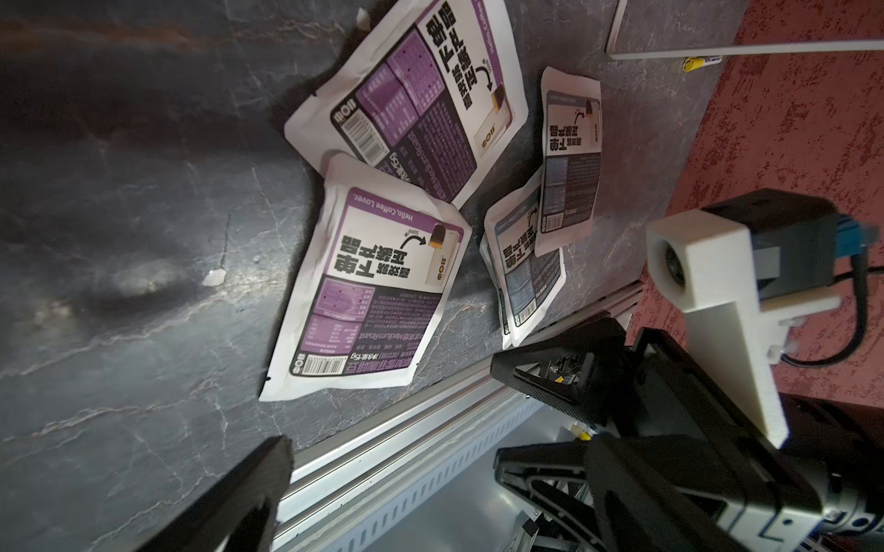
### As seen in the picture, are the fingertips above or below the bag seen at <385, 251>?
below

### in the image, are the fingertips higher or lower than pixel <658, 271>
lower

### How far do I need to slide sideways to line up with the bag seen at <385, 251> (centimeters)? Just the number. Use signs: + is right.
-2.7

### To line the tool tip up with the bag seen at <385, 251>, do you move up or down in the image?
up

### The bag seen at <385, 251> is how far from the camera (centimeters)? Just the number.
15.6

